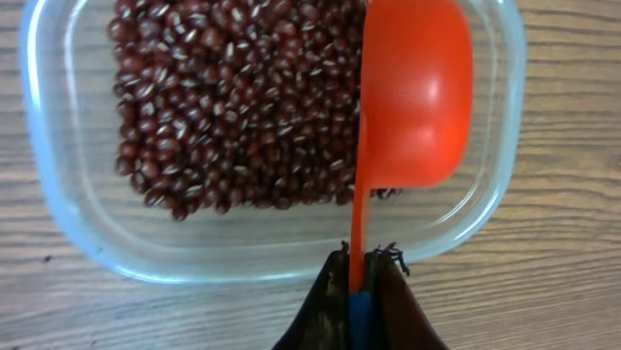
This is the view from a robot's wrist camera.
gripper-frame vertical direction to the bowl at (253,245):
down
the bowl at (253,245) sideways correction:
6.4 cm to the left
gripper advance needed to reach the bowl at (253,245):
9.7 cm
